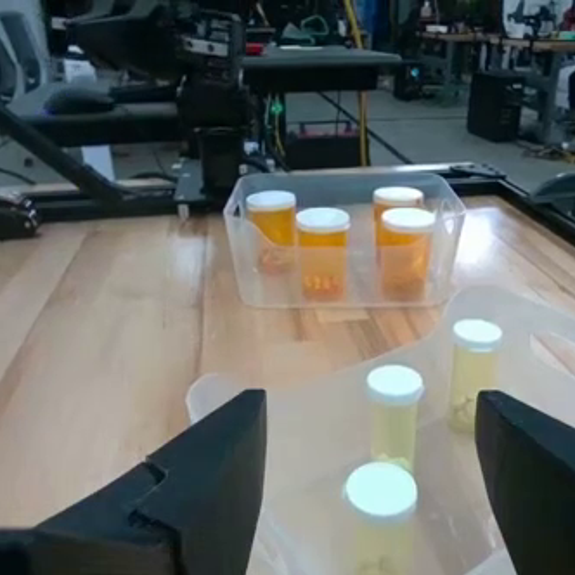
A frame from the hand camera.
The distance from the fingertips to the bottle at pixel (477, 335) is 0.221m.
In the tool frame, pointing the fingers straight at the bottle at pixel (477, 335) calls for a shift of 0.076m to the right and 0.066m down.
